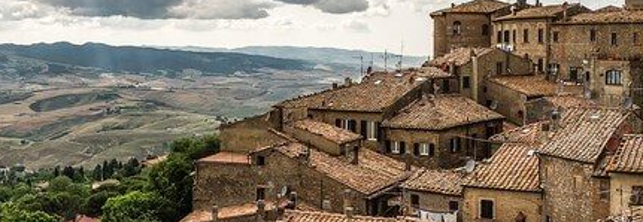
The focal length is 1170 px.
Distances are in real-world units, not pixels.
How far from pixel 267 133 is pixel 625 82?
2220cm

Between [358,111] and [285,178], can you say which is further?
[358,111]

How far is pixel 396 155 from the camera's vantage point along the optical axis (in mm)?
65901

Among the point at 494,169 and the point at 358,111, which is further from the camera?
the point at 358,111

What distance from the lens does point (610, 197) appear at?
3820cm

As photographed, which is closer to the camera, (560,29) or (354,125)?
(354,125)

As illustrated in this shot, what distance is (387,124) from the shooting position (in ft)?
218

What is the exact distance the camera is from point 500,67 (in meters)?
79.9

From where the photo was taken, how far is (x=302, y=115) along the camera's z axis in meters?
68.0

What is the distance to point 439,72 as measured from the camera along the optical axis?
76.7 m

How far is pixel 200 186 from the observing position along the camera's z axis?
180 ft

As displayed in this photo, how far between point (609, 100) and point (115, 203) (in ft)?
96.9

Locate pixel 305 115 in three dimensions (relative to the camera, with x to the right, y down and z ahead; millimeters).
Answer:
(-979, 257, 68232)

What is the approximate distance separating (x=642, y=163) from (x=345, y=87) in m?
38.1

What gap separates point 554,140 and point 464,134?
22.3 m

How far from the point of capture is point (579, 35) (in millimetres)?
77431

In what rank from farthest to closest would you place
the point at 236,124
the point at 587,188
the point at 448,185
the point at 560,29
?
1. the point at 560,29
2. the point at 236,124
3. the point at 448,185
4. the point at 587,188

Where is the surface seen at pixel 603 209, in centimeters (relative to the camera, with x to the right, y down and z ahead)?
(891, 315, 3895)

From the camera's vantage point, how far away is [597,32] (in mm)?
75888

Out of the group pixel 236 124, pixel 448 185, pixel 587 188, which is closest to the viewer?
pixel 587 188

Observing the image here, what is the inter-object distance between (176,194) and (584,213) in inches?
1168

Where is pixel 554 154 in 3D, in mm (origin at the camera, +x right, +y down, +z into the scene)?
(7954, 1496, 41924)

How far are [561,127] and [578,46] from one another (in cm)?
3153
